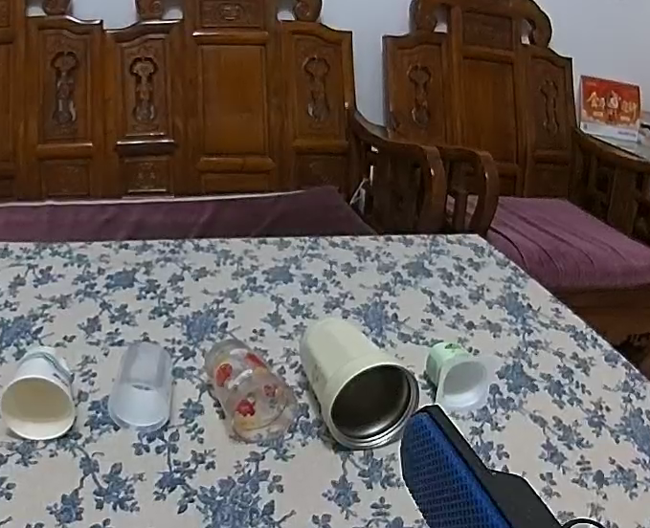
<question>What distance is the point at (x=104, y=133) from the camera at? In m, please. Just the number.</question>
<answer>1.52</answer>
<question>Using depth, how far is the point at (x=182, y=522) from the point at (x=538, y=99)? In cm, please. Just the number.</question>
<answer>180</answer>
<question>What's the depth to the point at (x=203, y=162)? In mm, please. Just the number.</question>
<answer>1594</answer>
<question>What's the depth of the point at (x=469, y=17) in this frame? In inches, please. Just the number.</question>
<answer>68</answer>
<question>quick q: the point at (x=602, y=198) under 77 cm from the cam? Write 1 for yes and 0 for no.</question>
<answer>0</answer>
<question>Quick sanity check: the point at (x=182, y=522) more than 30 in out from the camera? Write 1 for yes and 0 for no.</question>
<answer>0</answer>
